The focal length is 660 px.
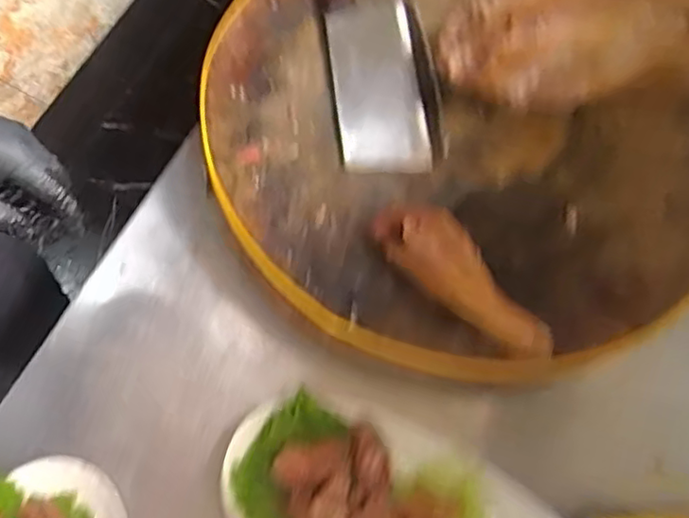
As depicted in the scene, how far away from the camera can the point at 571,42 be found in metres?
0.56

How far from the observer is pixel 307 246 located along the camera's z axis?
580 millimetres

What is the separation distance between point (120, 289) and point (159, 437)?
0.14 meters

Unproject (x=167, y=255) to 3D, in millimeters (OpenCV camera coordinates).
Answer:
(-179, -4, 643)

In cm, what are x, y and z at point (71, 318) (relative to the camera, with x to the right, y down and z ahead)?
(-26.0, 5.7, 59.2)

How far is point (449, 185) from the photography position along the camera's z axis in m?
0.60

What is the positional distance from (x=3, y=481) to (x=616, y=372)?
1.981ft

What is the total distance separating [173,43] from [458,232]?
1.36 metres

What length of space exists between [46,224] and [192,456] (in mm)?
235

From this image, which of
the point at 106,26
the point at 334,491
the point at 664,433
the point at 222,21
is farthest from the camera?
the point at 106,26

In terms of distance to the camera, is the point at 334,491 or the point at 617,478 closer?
the point at 334,491

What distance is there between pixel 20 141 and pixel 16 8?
1.41 m

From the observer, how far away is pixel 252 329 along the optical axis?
631 mm

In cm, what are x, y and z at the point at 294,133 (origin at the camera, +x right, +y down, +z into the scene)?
(-4.8, -11.4, 59.7)

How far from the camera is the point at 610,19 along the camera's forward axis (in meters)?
0.55

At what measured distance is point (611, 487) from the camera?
2.428 ft

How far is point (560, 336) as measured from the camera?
0.56 metres

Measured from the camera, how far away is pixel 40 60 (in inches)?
59.79

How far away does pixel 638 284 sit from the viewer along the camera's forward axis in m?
0.59

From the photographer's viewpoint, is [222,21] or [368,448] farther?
[222,21]

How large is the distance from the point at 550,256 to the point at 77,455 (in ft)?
1.41

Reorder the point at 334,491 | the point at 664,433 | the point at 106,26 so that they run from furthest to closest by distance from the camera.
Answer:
the point at 106,26 > the point at 664,433 > the point at 334,491

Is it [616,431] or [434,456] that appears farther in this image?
[616,431]
